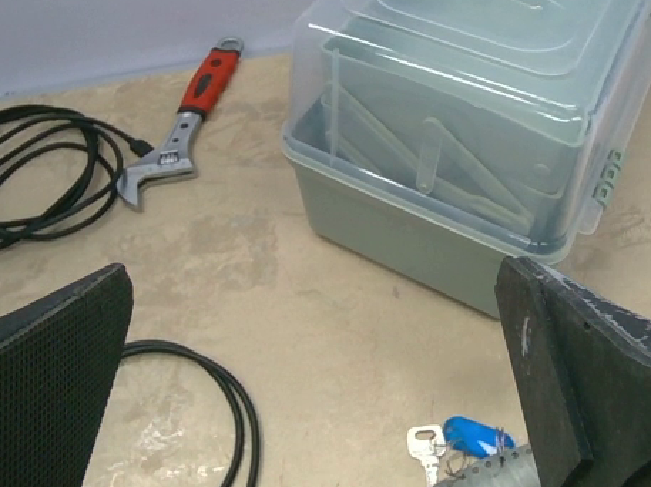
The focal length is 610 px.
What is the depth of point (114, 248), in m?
0.51
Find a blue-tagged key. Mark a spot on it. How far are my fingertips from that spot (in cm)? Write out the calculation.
Where the fingertips would meet: pixel (324, 267), depth ≈ 14.8 cm
Blue-tagged key: pixel (470, 437), depth ≈ 40.4 cm
Ahead = object depth - fingertip depth = 40.4 - 14.8 = 25.6 cm
Right of the fingertips ≈ 8.3 cm
Down from the fingertips ≈ 15.6 cm
Distance = √(ahead² + right² + down²) = √(25.6² + 8.3² + 15.6²) = 31.1 cm
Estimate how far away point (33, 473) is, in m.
0.09
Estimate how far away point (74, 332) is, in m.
0.11
